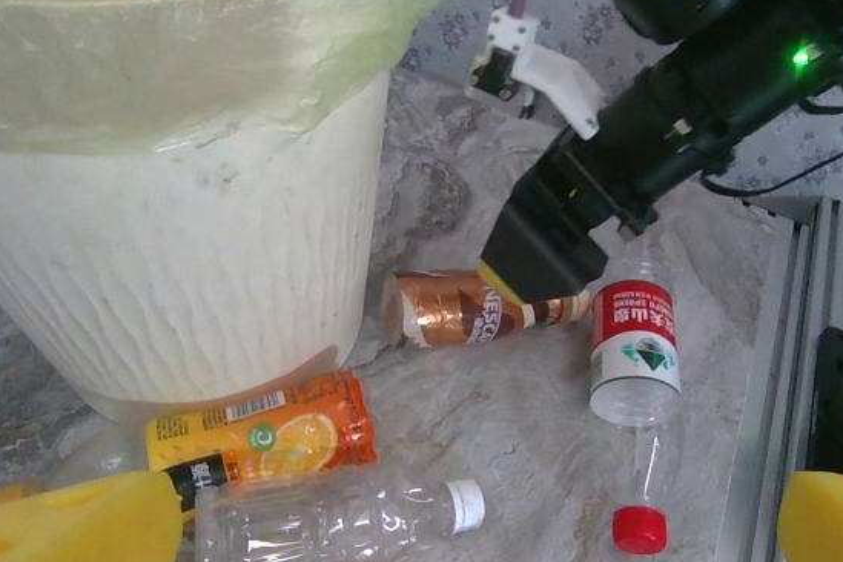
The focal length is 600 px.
Prompt: Suppose the red cap seen at (638, 525) and the white cap seen at (467, 495) swapped spots. In the image, which side of the white cap seen at (467, 495) would the red cap seen at (638, 525) then be on: left or right?
Response: left

Prompt: Is the x-value of the bottle seen at (283, 541) larger than that of the red cap seen at (638, 525) in the image?
Response: no

Prompt: Supposing the image were spun a quarter turn four times, would the white cap seen at (467, 495) lie to the left or right of the bottle seen at (283, 541)?
Response: right

